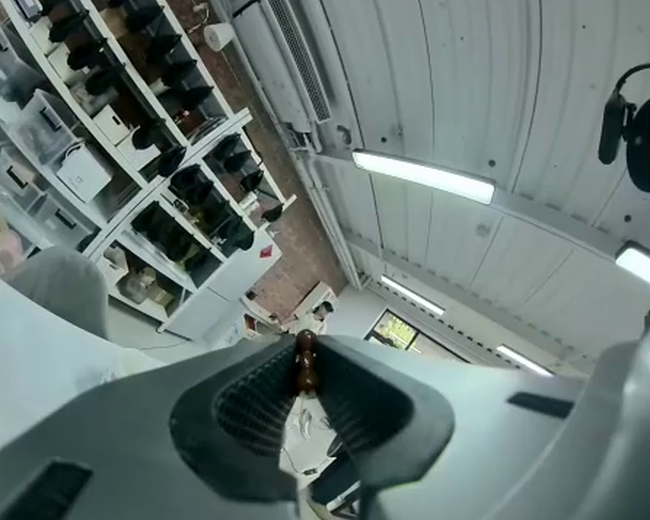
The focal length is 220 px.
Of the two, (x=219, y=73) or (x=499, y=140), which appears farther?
(x=219, y=73)

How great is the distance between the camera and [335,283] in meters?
5.853

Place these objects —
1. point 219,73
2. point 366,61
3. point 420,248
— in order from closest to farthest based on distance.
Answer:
1. point 366,61
2. point 219,73
3. point 420,248

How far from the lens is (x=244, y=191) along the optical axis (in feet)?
7.011

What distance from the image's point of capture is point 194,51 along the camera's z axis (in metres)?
1.037

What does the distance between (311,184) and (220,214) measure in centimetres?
174.6

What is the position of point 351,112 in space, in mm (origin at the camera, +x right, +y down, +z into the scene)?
(326, -1600, 2078)

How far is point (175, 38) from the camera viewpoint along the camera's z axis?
87.1 cm

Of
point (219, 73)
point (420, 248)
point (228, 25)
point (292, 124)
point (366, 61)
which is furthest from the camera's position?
point (420, 248)

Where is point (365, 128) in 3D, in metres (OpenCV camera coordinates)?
(0.492, -1.499, 2.250)

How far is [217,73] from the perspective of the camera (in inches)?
69.49

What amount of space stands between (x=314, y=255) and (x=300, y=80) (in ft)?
11.003

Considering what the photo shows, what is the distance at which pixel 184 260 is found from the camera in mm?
1910

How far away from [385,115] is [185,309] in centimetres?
303.0

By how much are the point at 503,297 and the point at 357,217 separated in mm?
2734

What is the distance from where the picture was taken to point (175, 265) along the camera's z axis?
196.9 centimetres

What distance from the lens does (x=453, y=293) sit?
3472mm

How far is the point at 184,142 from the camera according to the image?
4.498ft

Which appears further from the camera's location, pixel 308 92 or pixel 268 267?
pixel 268 267

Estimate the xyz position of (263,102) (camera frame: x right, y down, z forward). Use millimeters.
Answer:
(-761, -1969, 2253)

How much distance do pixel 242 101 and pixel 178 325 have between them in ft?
9.306

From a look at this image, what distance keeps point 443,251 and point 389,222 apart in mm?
937

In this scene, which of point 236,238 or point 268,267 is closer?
point 236,238
